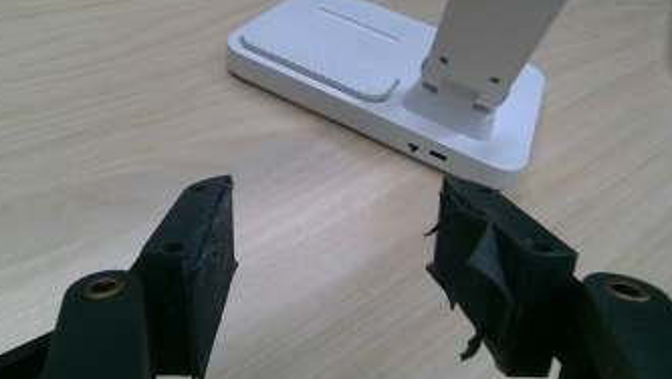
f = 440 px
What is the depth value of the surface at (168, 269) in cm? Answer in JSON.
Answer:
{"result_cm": 7.0}
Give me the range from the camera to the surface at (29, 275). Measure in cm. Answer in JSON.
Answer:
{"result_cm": 14.9}
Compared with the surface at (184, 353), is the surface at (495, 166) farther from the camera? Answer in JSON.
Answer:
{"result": true}
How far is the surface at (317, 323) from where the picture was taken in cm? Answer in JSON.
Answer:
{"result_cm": 16.0}
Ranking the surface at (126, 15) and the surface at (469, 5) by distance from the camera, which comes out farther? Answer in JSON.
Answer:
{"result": "surface at (126, 15)"}
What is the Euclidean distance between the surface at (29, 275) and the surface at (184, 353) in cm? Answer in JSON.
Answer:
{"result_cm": 11.3}
